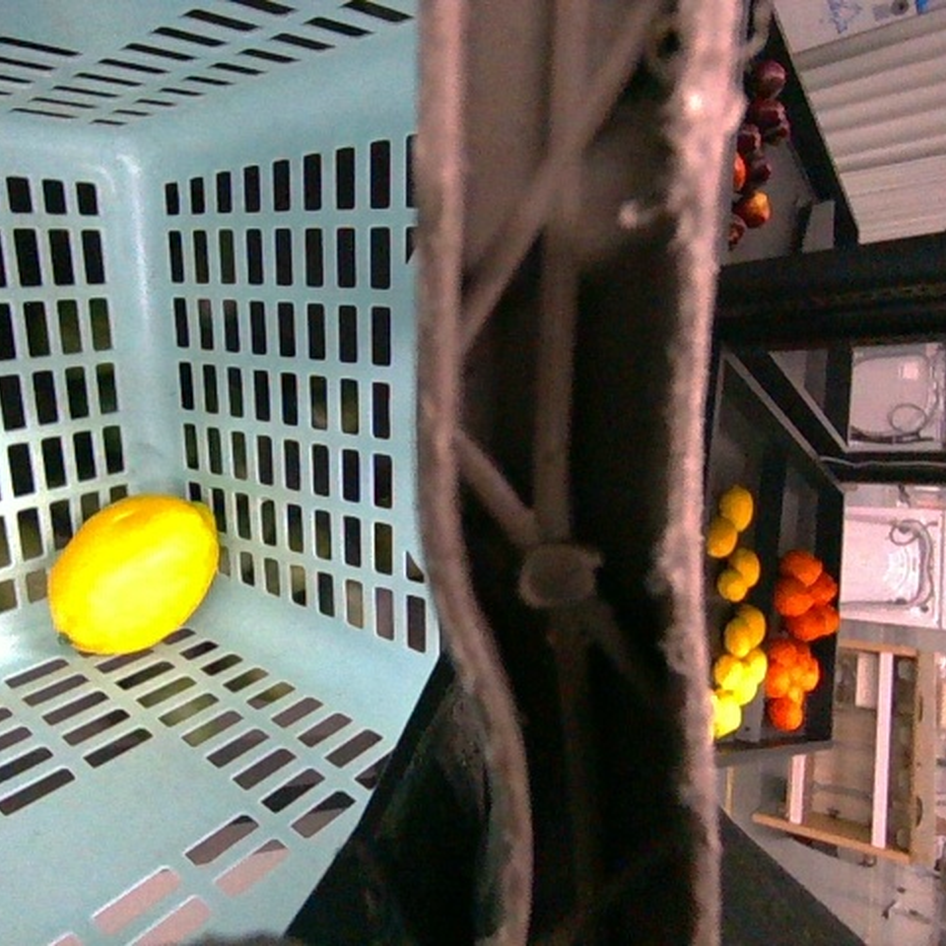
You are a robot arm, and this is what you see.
The span of the yellow lemon at (135, 572) from edge to edge is seven centimetres.
The estimated depth of the yellow lemon at (135, 572) from the camera is thirty-one centimetres.
